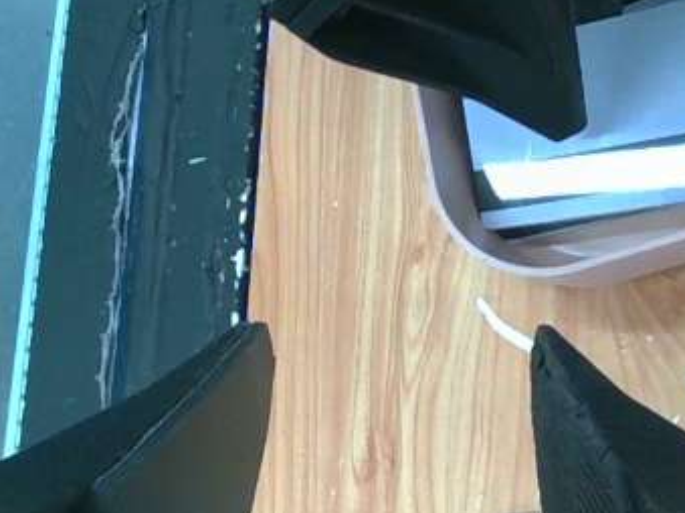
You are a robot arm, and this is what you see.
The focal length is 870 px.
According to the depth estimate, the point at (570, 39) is 194 mm from the camera.
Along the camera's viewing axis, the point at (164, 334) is 361 mm out.
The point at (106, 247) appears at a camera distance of 385 mm.
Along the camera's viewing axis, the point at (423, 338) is 292 mm out.
